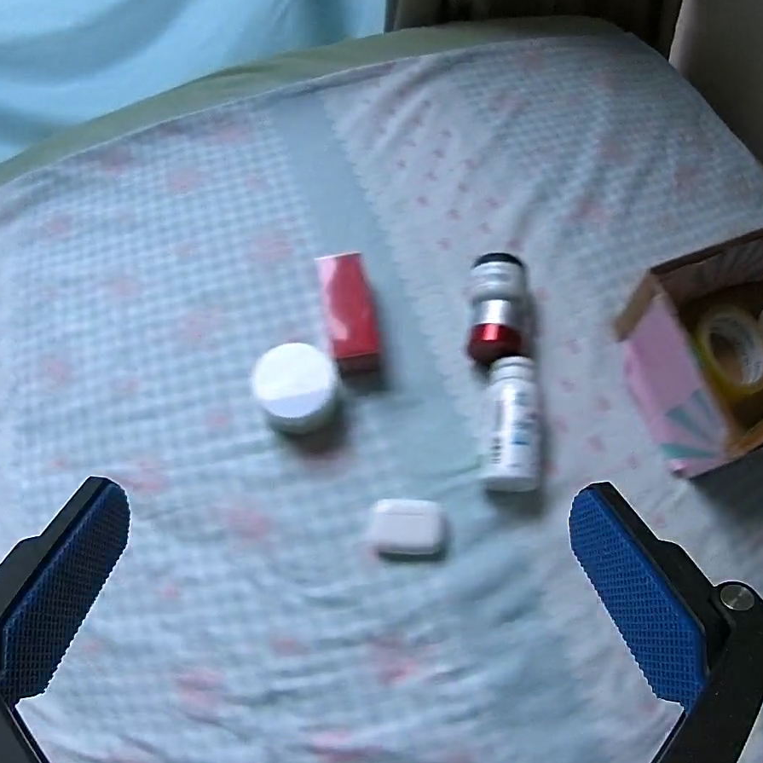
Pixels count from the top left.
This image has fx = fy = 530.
Prompt: If this photo were mirrored by mistake, on which side of the tape roll would the white bottle seen at (x=511, y=424) appear, right or left?
Response: right

Prompt: If the white round jar were slid straight toward the tape roll, would it move right or left across the image?
Response: right

Prompt: If you edit the photo so the white bottle seen at (x=511, y=424) and the white round jar trade places, would the white round jar then be on the left or right of the white bottle seen at (x=511, y=424)?
Response: right

Prompt: From the middle of the image, which direction, left or right, should a sideways sweep go so that it meets the cardboard box seen at (x=650, y=360) on its way to the border?
Response: right

